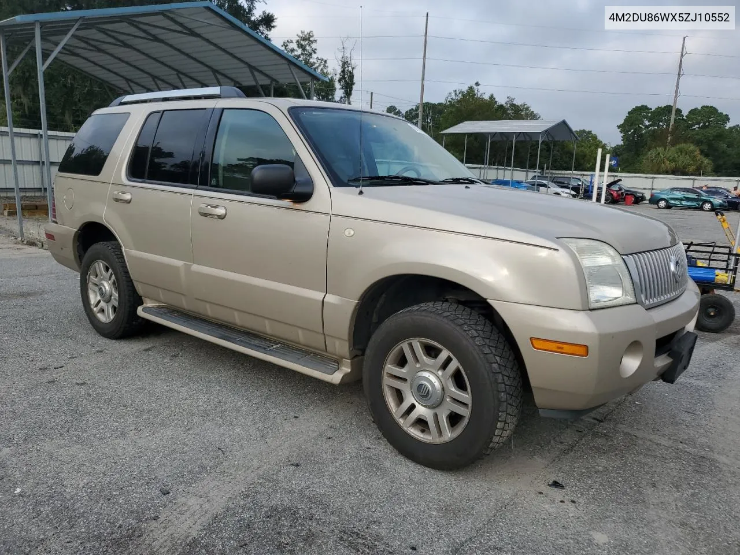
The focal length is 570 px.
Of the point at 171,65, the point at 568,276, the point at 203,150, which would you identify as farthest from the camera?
the point at 171,65

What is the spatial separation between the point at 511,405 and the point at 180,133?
306 centimetres

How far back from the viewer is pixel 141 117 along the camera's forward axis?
458 centimetres

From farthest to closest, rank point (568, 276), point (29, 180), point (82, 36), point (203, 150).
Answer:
point (29, 180)
point (82, 36)
point (203, 150)
point (568, 276)

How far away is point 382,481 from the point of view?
111 inches

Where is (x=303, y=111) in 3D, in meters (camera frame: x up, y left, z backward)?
(1.07, 0.43, -3.66)

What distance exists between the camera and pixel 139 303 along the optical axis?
4.71 m

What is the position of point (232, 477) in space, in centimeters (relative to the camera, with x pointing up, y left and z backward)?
(-99, 68, -282)

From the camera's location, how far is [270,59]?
40.5 feet

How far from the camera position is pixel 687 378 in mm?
4477

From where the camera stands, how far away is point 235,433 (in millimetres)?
3287

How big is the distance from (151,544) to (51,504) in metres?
0.59

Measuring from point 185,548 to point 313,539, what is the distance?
51 centimetres

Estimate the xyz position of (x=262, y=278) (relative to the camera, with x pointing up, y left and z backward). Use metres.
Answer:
(-0.01, 0.67, -3.55)

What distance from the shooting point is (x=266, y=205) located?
138 inches

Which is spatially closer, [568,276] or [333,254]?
[568,276]

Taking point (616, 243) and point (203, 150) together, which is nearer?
point (616, 243)

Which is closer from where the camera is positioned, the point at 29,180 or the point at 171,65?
the point at 171,65

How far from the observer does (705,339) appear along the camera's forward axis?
18.6 ft

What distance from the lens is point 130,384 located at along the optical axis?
13.0 ft

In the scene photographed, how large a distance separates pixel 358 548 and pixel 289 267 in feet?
5.38

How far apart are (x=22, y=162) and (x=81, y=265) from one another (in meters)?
13.4

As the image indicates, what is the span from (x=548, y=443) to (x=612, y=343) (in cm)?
106
